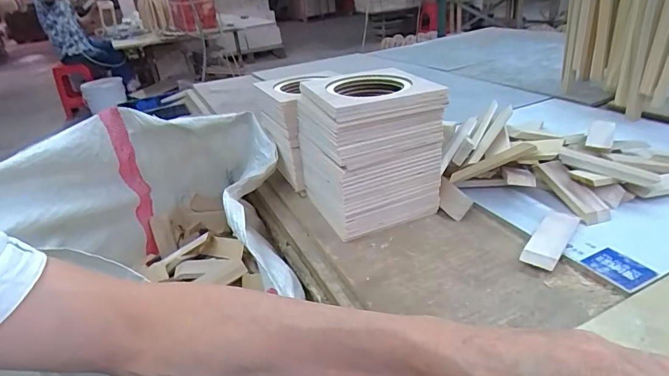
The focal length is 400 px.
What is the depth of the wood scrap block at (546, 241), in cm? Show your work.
Edge pixels: (564, 213), (534, 266)
Real size ≈ 6.0 cm
Size in pixels = sqrt((564 - 534)^2 + (266 - 213)^2) = 61 px
Distance = focal length * real size / size in pixels = 400 * 6.0 / 61 = 39.3 cm
